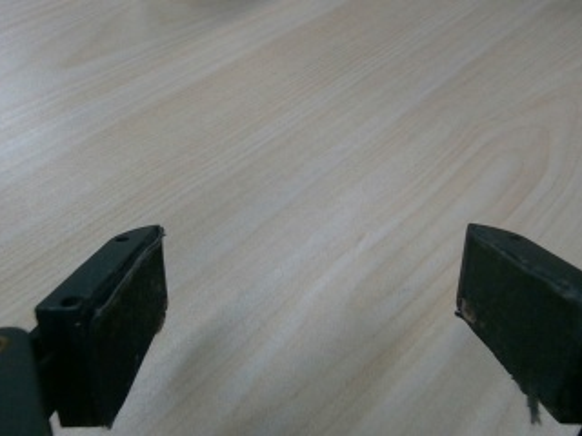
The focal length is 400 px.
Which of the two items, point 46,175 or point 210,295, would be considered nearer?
point 210,295

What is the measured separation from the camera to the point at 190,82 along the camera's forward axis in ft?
0.625

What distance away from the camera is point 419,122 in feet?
0.594

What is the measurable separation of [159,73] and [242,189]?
85mm

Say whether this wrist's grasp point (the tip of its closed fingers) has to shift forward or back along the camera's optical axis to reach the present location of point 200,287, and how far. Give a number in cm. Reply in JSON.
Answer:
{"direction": "forward", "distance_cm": 1.8}

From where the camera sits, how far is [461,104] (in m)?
0.189

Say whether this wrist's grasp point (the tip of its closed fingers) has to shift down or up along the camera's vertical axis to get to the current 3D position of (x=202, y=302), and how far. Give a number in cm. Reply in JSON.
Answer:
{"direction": "down", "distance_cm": 2.0}

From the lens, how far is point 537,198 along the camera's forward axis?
159mm

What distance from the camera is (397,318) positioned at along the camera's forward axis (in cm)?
12.9

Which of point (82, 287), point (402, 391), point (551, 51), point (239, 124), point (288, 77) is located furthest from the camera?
point (551, 51)

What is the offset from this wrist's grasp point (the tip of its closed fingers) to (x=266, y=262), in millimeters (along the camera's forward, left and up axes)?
(25, 16, -8)

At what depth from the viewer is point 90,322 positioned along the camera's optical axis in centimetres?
6.4

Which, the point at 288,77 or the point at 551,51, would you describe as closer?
the point at 288,77

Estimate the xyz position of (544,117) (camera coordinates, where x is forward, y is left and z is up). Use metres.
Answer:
(0.186, -0.118, 0.047)

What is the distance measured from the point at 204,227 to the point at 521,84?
0.172 meters

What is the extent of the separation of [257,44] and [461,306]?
0.560ft

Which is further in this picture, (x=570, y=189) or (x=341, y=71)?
(x=341, y=71)

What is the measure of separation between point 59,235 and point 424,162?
146 mm

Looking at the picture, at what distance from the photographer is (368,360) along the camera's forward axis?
0.121m

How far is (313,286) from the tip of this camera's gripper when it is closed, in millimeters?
26

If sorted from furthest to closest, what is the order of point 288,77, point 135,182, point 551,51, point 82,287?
point 551,51
point 288,77
point 135,182
point 82,287

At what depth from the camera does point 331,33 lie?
0.218m

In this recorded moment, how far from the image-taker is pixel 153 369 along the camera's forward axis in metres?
0.117

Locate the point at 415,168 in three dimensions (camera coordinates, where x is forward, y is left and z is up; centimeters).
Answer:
(16.6, -5.2, 2.1)

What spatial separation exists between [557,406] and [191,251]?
110mm

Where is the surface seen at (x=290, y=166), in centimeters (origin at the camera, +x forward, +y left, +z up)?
(16.3, 0.1, 2.1)

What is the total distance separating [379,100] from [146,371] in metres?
0.151
